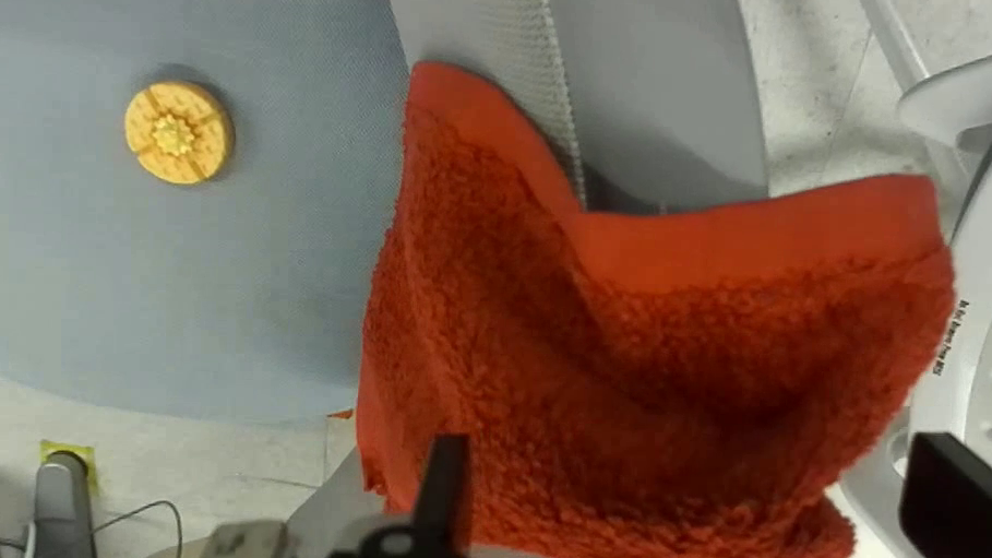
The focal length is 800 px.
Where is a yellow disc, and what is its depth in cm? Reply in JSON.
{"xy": [177, 132], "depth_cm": 58.7}
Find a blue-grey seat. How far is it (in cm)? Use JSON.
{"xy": [212, 313], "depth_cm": 67.2}
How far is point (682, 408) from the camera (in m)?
0.183
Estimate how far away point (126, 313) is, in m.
0.665
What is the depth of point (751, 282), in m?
0.171
